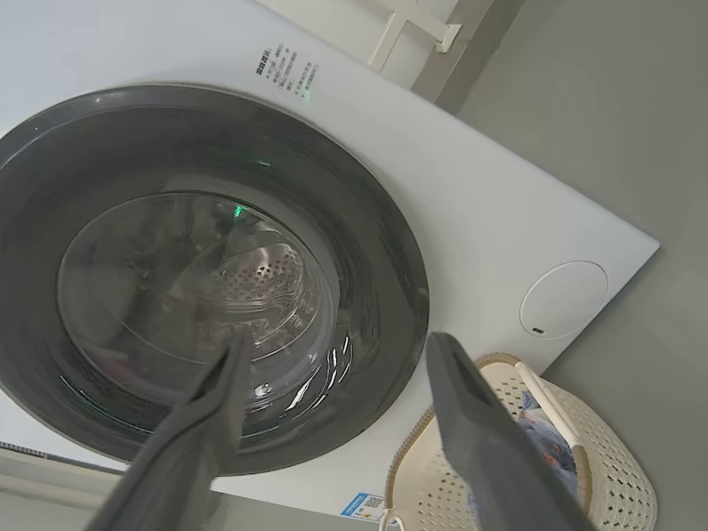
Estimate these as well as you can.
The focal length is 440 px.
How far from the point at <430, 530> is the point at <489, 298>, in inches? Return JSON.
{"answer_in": 12.2}
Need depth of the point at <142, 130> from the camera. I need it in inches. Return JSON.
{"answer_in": 13.0}
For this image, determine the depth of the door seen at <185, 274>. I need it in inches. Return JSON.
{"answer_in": 19.0}
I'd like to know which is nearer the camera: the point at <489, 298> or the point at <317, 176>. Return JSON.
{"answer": "point at <317, 176>"}
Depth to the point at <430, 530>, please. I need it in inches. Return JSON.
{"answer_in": 21.9}
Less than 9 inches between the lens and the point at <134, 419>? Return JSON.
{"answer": false}
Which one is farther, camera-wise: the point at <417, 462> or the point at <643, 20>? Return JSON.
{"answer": "point at <643, 20>"}
